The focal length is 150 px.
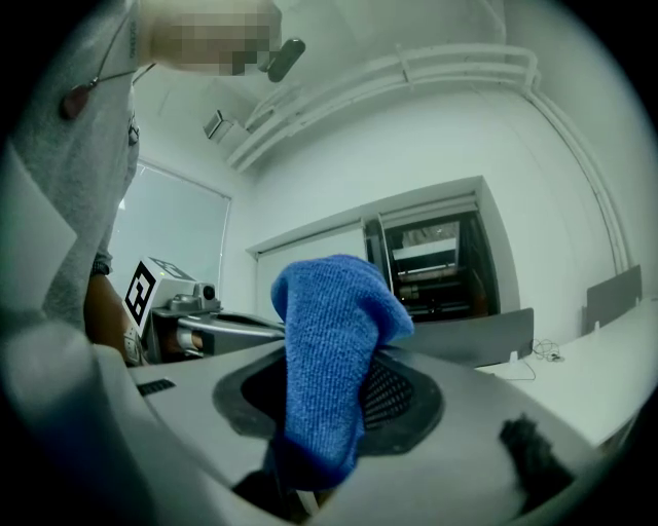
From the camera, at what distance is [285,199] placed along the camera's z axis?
140.9 cm

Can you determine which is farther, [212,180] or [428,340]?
[212,180]

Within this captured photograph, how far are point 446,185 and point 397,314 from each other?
3.577ft

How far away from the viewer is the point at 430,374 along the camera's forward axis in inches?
1.69

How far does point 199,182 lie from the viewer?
1.181m

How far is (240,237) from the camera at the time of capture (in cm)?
155.4

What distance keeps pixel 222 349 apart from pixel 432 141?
4.685 ft

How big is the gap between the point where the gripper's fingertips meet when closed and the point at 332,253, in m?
1.119

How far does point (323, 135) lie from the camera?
4.485 ft

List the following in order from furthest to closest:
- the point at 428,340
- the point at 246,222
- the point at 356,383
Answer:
the point at 246,222 > the point at 428,340 > the point at 356,383

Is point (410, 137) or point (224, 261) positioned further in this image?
point (224, 261)

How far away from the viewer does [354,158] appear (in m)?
1.105

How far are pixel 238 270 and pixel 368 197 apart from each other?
4.684 feet

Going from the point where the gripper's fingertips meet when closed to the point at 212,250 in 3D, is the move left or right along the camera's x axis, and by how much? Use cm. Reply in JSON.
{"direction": "left", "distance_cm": 114.8}

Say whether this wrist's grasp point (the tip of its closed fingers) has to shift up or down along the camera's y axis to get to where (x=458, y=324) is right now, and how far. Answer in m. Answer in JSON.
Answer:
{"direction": "down", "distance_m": 0.228}

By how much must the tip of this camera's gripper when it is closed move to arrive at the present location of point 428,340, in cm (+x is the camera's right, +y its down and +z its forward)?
(47.1, 31.8, 52.0)

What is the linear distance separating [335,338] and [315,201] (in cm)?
126.6

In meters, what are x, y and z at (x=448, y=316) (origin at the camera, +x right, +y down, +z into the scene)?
(1.021, 0.467, 1.118)

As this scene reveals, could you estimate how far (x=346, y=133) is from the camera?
121.2 cm

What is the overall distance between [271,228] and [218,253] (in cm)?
60.2

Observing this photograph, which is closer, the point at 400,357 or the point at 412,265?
the point at 400,357

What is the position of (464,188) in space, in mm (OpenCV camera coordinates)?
(863, -487, 764)

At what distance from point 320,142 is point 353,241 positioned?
114.6 centimetres

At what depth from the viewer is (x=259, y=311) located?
150.5 cm

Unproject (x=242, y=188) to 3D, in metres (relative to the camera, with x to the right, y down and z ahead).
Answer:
(-1.086, -0.913, 1.627)

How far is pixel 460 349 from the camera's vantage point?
1.780 ft

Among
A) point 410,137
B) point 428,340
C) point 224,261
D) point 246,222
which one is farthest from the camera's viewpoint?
point 246,222
